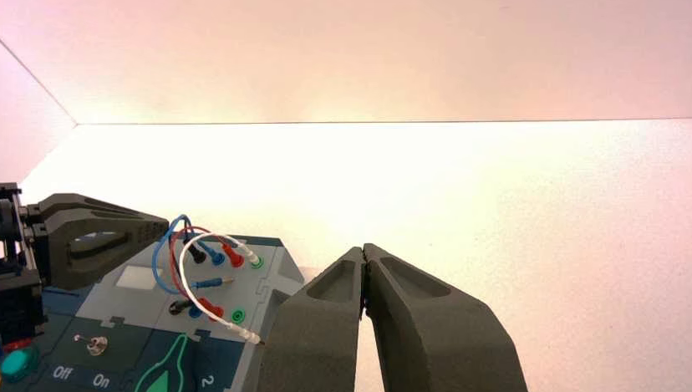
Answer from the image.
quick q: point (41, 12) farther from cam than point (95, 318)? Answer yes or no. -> Yes.
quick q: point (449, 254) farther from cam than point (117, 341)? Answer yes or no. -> Yes.
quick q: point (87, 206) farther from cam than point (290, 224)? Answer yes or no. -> No.
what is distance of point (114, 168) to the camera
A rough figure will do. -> Point (114, 168) sits about 666 millimeters away.
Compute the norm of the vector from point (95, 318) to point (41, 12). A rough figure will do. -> 539 millimeters
